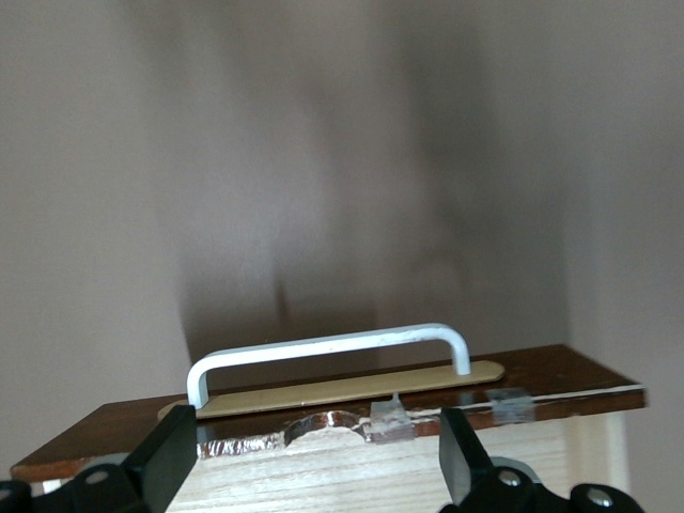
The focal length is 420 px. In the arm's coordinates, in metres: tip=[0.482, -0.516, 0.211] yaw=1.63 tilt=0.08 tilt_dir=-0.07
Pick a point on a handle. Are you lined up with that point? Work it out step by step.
Handle: at (332, 348)
Where the gripper would land: (329, 343)
Offset right in the picture ≈ 0.002 m
Offset up in the picture ≈ -0.003 m
Picture right, in the arm's axes = (cos(yaw), sin(yaw)) = (cos(1.63), sin(1.63)) = (-0.059, 0.998)
Picture up, in the arm's axes = (-sin(yaw), cos(yaw)) = (-0.998, -0.059)
Move = offset right × picture right + offset up × picture up = 0.002 × (-0.059, 0.998) + (-0.003) × (-0.998, -0.059) = (0.003, 0.002) m
New position = tip + move = (0.482, -0.516) + (0.003, 0.002) = (0.485, -0.514) m
Distance to move = √(0.003² + 0.002²) = 0.004 m
Lined up (within 0.02 m)? 0.004 < 0.02, so yes
